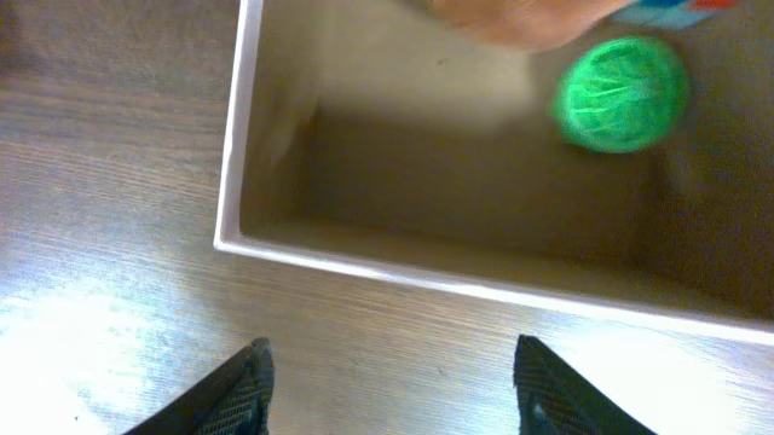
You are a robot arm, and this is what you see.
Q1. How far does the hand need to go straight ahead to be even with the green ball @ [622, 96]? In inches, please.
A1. 5

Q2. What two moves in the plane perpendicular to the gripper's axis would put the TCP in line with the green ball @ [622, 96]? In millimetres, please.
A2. 110 to the right, then 47 up

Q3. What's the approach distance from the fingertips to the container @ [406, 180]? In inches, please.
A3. 5

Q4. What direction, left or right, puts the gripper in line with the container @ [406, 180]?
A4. right

